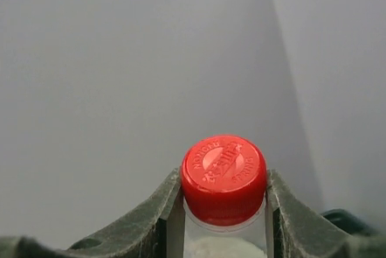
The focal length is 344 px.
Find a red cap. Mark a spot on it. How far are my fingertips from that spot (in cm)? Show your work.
Where the fingertips would meet: pixel (230, 177), depth ≈ 14.9 cm
Red cap: pixel (223, 176), depth ≈ 11.7 cm
Ahead = object depth - fingertip depth = 11.7 - 14.9 = -3.2 cm
Right of the fingertips ≈ -0.1 cm
Down from the fingertips ≈ -0.5 cm
Total distance = √(ahead² + right² + down²) = √((-3.2)² + (-0.1)² + (-0.5)²) = 3.2 cm
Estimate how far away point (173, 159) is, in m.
0.63
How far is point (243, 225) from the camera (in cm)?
12.5
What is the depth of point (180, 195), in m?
0.12
